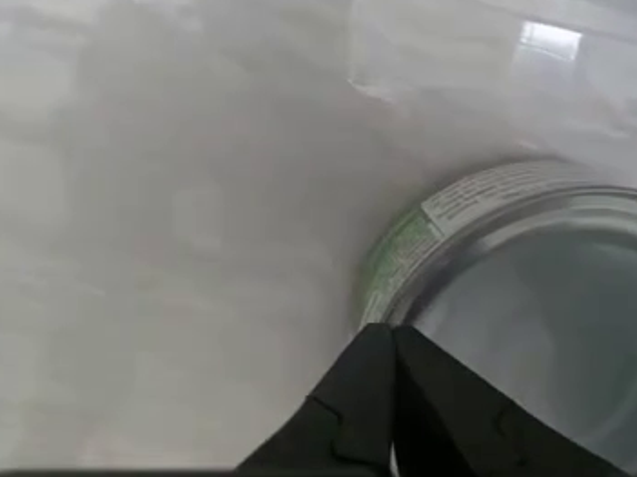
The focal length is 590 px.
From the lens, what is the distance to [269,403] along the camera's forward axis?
158 millimetres

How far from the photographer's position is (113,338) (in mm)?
149

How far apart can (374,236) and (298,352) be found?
0.037 meters

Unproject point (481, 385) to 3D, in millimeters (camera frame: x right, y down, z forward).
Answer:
(22, 20, 78)

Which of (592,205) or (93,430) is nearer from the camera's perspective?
(592,205)

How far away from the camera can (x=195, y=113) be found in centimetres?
13.3

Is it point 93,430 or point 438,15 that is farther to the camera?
point 93,430

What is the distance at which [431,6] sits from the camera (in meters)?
0.129

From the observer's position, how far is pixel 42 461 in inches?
6.28

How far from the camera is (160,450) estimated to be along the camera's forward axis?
161 mm

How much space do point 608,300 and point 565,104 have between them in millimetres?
49

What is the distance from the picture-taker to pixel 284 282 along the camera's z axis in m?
0.148

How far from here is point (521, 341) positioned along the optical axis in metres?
0.146

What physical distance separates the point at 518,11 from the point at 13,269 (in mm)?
132

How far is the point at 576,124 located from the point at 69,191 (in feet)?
0.396

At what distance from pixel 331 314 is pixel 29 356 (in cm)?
7.7

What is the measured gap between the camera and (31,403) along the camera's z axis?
153 mm

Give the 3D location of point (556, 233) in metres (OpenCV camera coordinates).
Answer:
(0.054, -0.001, 0.132)

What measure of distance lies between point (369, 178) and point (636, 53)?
6.9 cm

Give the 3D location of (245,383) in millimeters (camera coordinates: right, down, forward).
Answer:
(-19, 39, 156)
